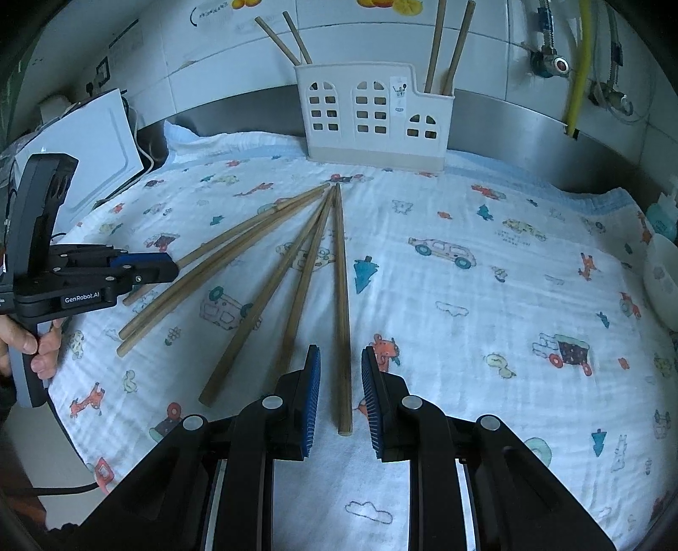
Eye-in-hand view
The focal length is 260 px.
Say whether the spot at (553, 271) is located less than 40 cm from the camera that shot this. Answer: Yes.
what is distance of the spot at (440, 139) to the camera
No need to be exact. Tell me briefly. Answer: The spot at (440, 139) appears at a camera distance of 26 cm.
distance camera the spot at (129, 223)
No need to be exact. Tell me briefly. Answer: Seen from the camera, the spot at (129, 223) lies at a depth of 28 cm.
